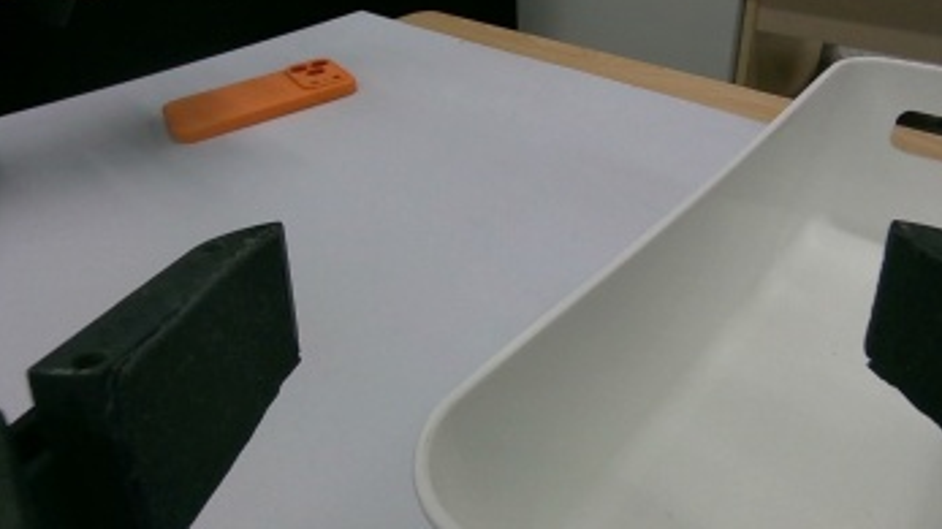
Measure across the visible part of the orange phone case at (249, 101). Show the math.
True span: about 14.7 cm
Edge pixels: (167, 126), (346, 73)
Apparent span = sqrt((346 - 167)^2 + (126 - 73)^2) = 187 px
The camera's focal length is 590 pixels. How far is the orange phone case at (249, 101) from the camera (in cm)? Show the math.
Depth = focal length * true span / apparent span = 590 * 14.7 / 187 = 46.4 cm
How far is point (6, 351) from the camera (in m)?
0.278
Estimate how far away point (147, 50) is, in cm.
101.9
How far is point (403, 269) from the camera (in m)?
0.313
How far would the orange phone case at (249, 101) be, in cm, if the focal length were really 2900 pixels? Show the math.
Depth = focal length * true span / apparent span = 2900 * 14.7 / 187 = 228.0 cm
